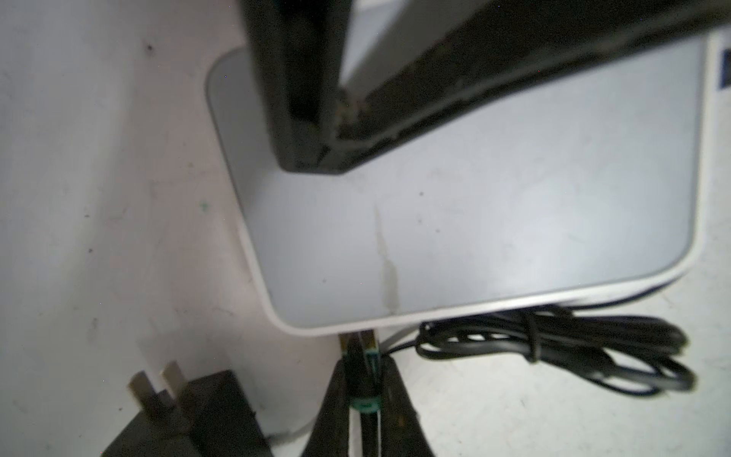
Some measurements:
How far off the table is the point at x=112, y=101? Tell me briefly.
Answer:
Relative to the table, the height of the point at x=112, y=101 is 0.0 cm.
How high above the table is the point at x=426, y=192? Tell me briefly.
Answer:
Measured up from the table, the point at x=426, y=192 is at 1.8 cm.
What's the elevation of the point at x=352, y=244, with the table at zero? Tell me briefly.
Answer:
Relative to the table, the height of the point at x=352, y=244 is 2.0 cm.
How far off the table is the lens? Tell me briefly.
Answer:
The lens's height over the table is 8.1 cm.
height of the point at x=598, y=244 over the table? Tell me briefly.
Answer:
Measured up from the table, the point at x=598, y=244 is at 1.9 cm.
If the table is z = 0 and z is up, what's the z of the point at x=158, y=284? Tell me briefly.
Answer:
Relative to the table, the height of the point at x=158, y=284 is 0.0 cm.
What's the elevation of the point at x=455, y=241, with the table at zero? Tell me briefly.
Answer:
Relative to the table, the height of the point at x=455, y=241 is 1.9 cm.
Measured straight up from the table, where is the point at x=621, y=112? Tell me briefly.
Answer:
Measured up from the table, the point at x=621, y=112 is at 1.7 cm.
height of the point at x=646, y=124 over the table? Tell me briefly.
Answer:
Measured up from the table, the point at x=646, y=124 is at 1.6 cm.
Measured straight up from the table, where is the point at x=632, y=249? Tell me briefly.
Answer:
Relative to the table, the height of the point at x=632, y=249 is 1.9 cm.
